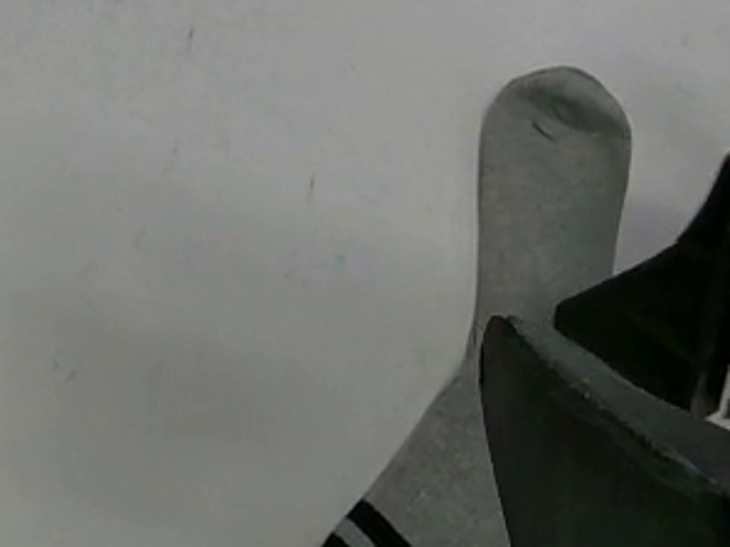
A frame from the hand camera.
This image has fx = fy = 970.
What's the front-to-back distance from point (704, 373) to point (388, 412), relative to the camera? 2.5in
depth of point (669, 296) 14.7in
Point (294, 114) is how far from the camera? 17.2in
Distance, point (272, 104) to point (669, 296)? 7.3in
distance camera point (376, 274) 17.2in
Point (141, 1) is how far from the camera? 16.4in
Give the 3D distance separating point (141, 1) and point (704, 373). 10.8in
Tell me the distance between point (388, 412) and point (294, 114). 5.5in
